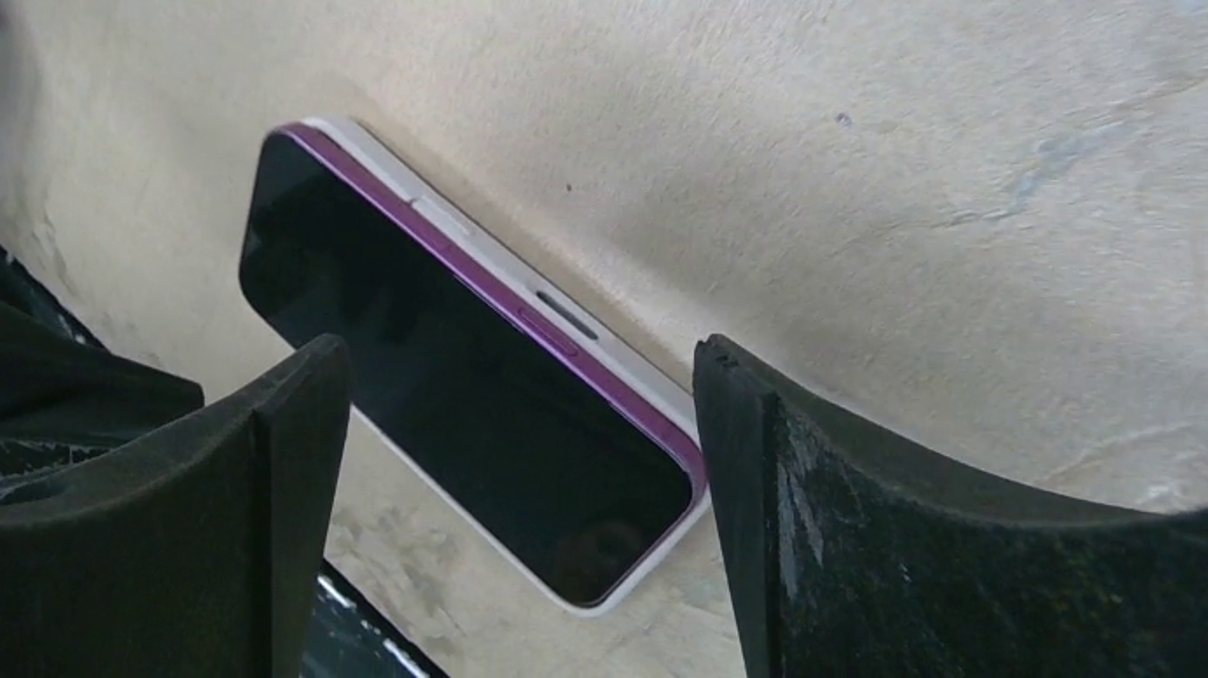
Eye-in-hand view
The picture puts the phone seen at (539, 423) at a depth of 18.9 cm.
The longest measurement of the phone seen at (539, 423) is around 15.0 cm.
